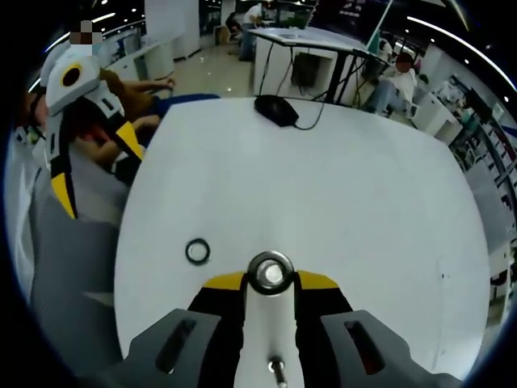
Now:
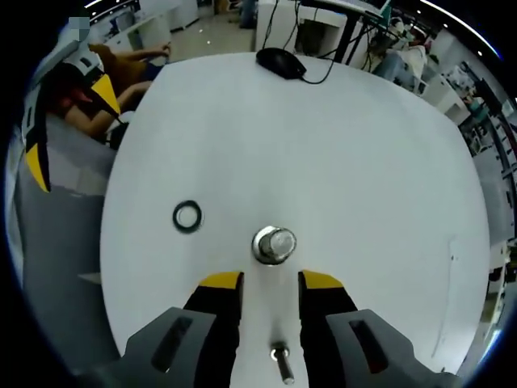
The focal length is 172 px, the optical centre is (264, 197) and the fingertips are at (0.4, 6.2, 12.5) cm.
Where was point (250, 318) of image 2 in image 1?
[250, 333]
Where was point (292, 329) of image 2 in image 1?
[286, 343]
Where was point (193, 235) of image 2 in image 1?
[203, 267]
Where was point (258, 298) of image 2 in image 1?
[258, 314]
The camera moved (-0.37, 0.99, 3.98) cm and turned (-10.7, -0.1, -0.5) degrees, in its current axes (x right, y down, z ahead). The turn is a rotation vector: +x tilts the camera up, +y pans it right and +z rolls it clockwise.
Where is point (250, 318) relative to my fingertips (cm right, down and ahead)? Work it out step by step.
Same point in image 1: (250, 333)
Lens distortion: too large to triangulate
Depth ≈ 13.7 cm
Right of the camera ≈ -1.3 cm
Down from the camera ≈ 11.8 cm
From the fingertips = (right, down, depth) - fingertips = (-1.3, 11.8, 13.7) - (0.4, 6.2, 12.5) = (-1.7, 5.6, 1.2) cm
Between the fingers? no
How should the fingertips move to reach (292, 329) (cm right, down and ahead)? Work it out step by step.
Same point in image 1: (286, 343)
Lens distortion: too large to triangulate
Depth ≈ 13.5 cm
Right of the camera ≈ 2.8 cm
Down from the camera ≈ 13.5 cm
From the fingertips = (right, down, depth) - fingertips = (2.8, 13.5, 13.5) - (0.4, 6.2, 12.5) = (2.4, 7.3, 1.0) cm
Between the fingers? no
